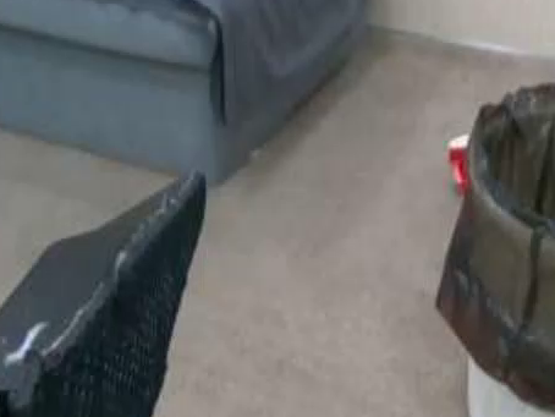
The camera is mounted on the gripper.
The spot at [379, 158] sits 1137 mm from the camera.
The depth at the spot at [320, 155] is 1152 mm.
The camera sees the spot at [242, 389] at a depth of 737 mm.
The spot at [330, 4] appears at a camera distance of 1243 mm.
